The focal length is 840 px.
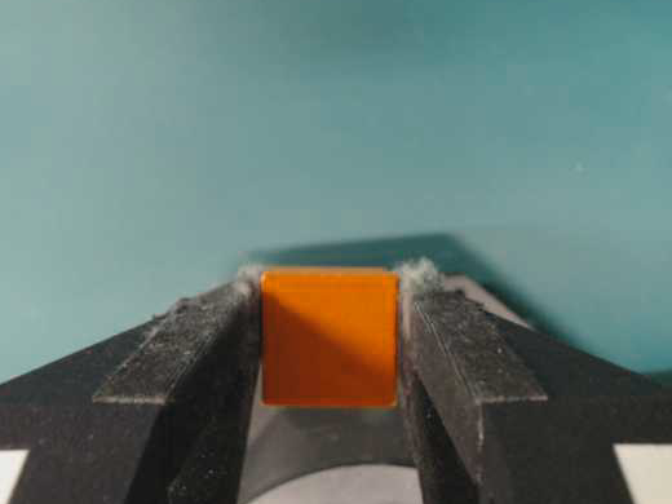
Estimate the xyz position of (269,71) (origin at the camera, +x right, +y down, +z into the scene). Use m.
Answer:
(-0.022, -0.061, 0.284)

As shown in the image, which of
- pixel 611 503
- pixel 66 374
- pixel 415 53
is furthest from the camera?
pixel 415 53

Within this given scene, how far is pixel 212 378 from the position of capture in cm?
11.1

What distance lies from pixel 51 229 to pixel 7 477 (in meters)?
0.225

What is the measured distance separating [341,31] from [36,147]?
11.1 centimetres

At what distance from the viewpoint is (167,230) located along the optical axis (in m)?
0.291

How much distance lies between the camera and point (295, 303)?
14.1cm

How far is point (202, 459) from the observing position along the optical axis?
0.402 ft

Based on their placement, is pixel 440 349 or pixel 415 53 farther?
pixel 415 53

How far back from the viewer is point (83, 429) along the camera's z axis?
0.083 metres

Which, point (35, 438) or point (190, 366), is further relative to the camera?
point (190, 366)

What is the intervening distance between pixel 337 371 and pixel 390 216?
0.503 ft

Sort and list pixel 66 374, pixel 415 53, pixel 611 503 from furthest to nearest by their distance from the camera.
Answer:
pixel 415 53 → pixel 66 374 → pixel 611 503

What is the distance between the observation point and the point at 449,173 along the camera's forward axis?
11.36 inches

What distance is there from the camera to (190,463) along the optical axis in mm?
121

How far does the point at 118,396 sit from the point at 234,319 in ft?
0.117

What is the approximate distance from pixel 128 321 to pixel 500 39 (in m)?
0.161

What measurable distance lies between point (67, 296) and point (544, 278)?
6.59 inches

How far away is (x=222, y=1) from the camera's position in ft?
0.923

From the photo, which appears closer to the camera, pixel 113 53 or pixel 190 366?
pixel 190 366

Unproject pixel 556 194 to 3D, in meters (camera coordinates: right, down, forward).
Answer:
(0.076, -0.020, 0.290)

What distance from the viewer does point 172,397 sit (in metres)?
0.093

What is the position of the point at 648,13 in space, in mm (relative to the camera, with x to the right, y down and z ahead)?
(104, -80, 281)
